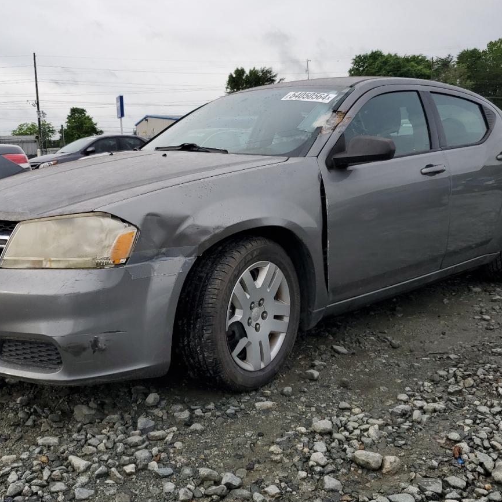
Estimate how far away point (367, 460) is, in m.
2.252
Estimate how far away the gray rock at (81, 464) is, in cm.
225.2
